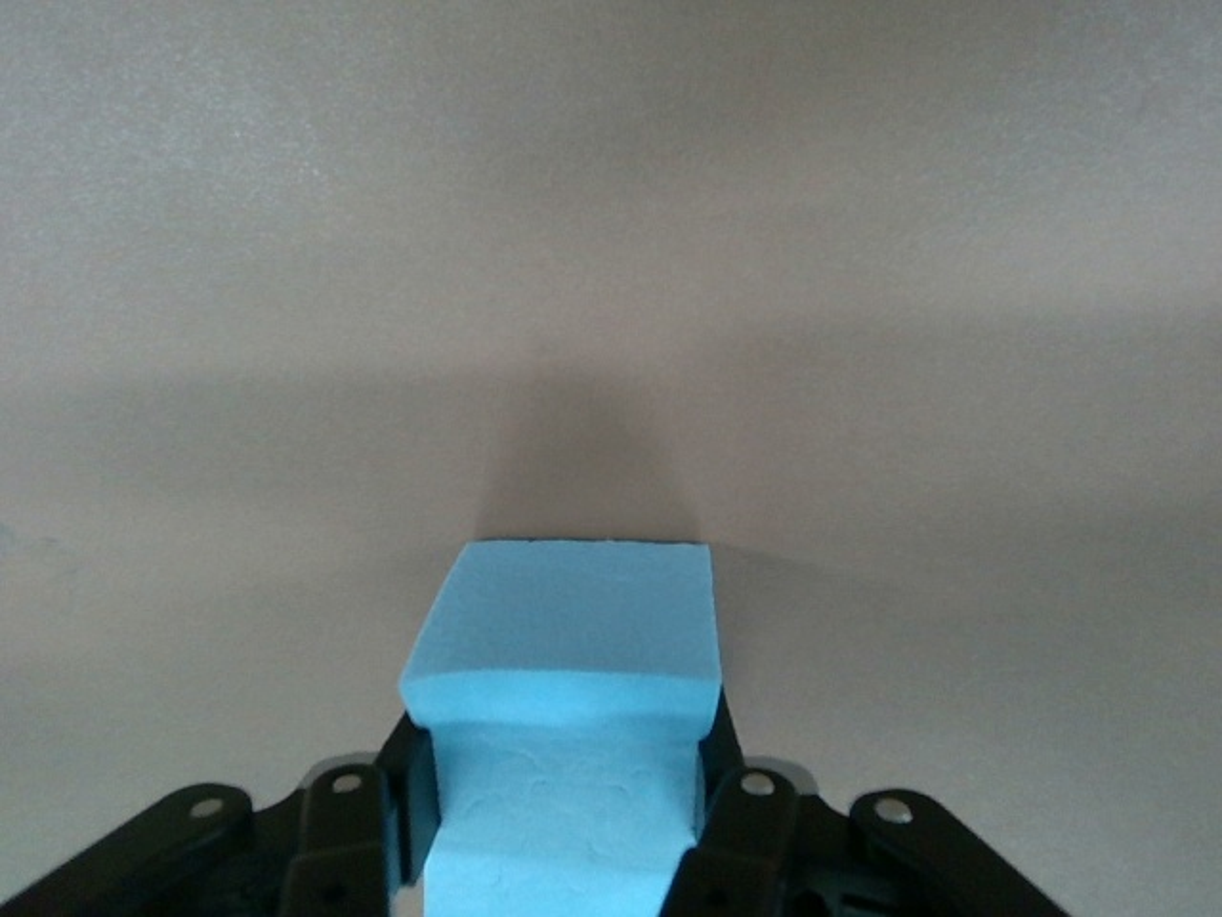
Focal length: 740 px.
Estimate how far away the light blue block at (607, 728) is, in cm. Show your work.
Actual size ≈ 5.0 cm
Edge pixels: (430, 728), (709, 728)
Size in pixels = 709 - 430 = 279 px
Depth = focal length × actual size / size in pixels = 740 × 5.0 / 279 = 13.3 cm
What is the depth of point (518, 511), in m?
0.18
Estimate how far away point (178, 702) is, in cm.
20.1
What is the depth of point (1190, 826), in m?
0.20
